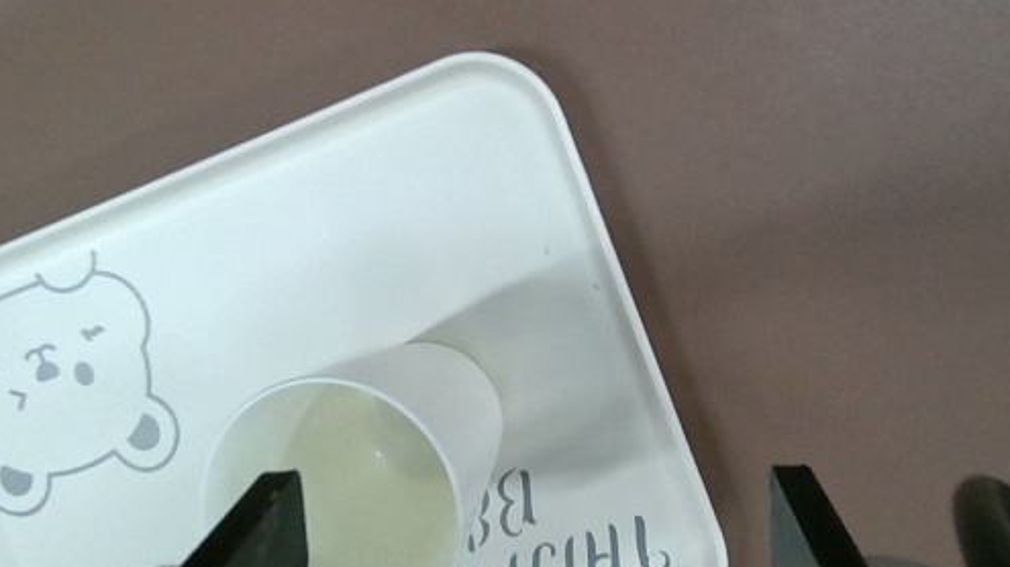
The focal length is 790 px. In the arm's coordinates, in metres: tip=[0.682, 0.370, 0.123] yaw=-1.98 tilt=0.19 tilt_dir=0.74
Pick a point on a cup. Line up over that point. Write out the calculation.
Cup: at (390, 435)
Where the gripper would land: (612, 346)
Offset right in the image ≈ -0.083 m
Offset up in the image ≈ -0.036 m
Image right, in the arm's axes = (cos(yaw), sin(yaw)) = (cos(-1.98), sin(-1.98)) = (-0.398, -0.917)
Image up, in the arm's axes = (-sin(yaw), cos(yaw)) = (0.917, -0.398)
Move = offset right · image right + offset up · image up = -0.083 · (-0.398, -0.917) + (-0.036) · (0.917, -0.398) = (0.000, 0.090) m
Target = tip + move = (0.682, 0.370) + (0.000, 0.090) = (0.682, 0.460) m
Length of the move = √(0.000² + 0.090²) = 0.090 m
Lined up already (within 0.02 m)? 0.090 ≥ 0.02, so no
